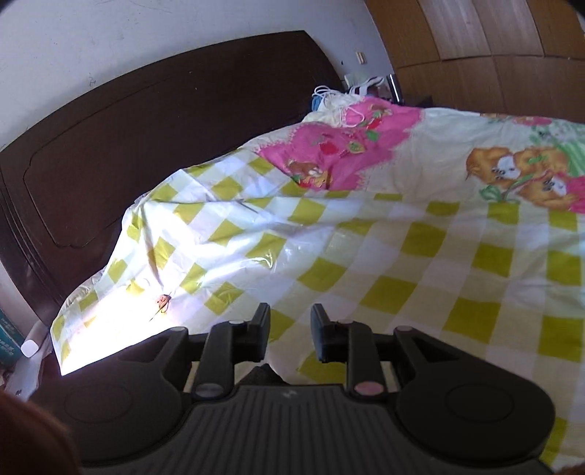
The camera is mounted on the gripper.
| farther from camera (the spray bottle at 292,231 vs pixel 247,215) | No spray bottle visible. |
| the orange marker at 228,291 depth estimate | Not in the image. |
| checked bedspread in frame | Yes. |
